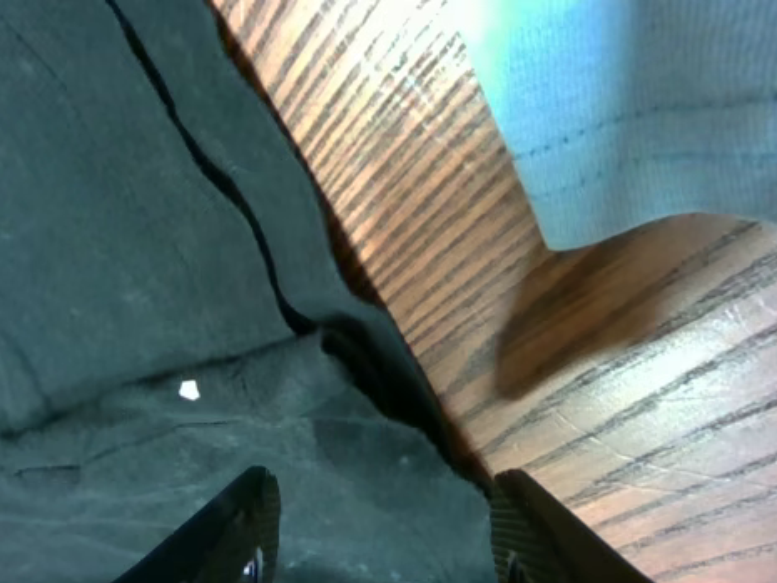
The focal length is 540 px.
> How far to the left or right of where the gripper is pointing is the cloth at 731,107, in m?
My estimate is 0.039 m right.
